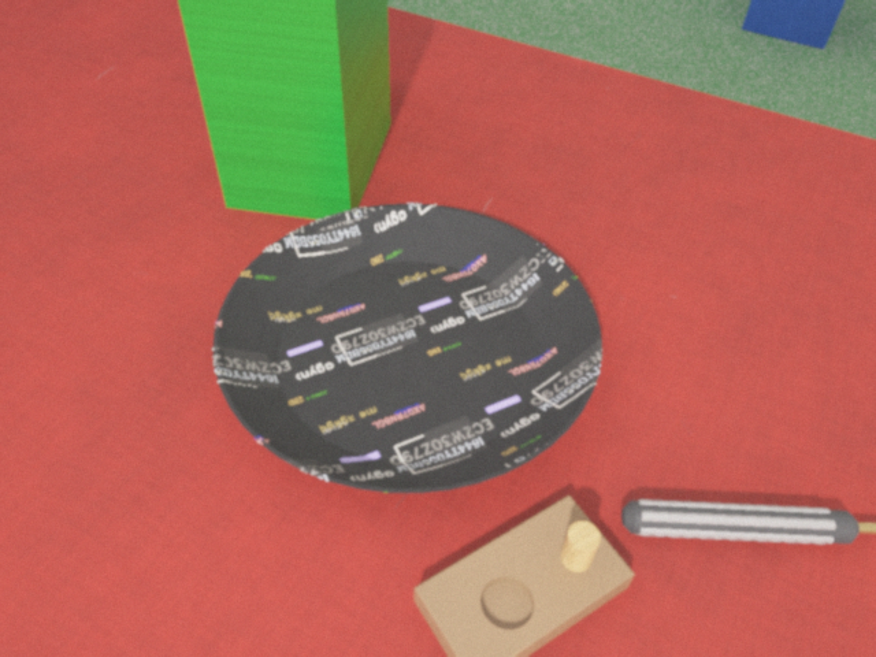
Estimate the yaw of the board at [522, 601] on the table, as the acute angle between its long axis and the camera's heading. Roughly 56 degrees
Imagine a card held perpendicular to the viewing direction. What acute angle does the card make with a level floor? Roughly 42 degrees
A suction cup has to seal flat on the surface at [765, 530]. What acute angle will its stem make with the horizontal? Roughly 37 degrees
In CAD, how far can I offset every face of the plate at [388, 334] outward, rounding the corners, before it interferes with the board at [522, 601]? Roughly 0.6 inches
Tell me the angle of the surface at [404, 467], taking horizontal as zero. Roughly 35 degrees
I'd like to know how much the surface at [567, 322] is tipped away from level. Roughly 38 degrees
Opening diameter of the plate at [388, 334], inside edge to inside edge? Roughly 5.9 inches
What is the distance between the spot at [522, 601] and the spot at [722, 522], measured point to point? Roughly 2.9 inches
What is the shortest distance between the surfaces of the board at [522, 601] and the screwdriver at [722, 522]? Roughly 0.4 inches
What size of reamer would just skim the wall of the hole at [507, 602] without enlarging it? Roughly 0.7 inches
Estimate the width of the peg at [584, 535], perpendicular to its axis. Roughly 0.4 inches
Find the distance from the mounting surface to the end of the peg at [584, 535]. Roughly 0.6 inches
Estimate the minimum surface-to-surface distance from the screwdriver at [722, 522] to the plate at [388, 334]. Roughly 1.2 inches
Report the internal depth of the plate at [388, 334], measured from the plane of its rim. Roughly 0.7 inches
